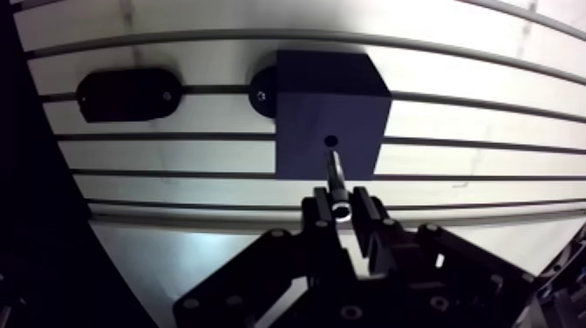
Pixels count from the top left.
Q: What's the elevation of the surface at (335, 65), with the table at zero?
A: 0.027 m
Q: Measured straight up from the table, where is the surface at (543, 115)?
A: 0.000 m
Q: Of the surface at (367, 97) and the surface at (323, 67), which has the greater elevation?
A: the surface at (367, 97)
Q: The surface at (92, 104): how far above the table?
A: 0.021 m
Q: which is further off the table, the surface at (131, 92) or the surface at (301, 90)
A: the surface at (301, 90)
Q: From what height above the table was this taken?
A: 0.250 m
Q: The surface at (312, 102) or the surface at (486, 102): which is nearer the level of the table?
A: the surface at (486, 102)
